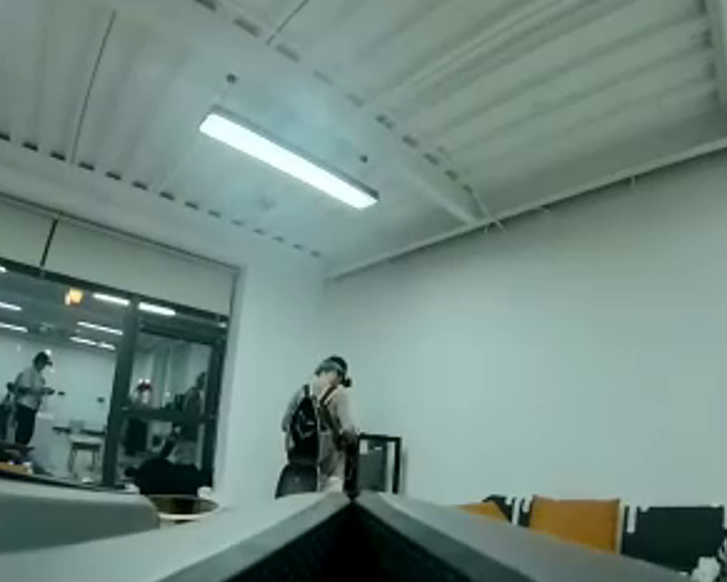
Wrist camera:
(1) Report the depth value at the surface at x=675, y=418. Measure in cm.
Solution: approximately 166.8 cm
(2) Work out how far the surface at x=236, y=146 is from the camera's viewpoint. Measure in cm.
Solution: approximately 183.4 cm
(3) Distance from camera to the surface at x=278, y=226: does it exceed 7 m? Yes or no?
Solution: no
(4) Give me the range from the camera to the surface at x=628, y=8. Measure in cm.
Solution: approximately 128.4 cm
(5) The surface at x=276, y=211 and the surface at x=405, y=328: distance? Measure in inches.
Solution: approximately 60.5 in
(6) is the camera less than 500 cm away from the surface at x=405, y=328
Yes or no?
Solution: yes
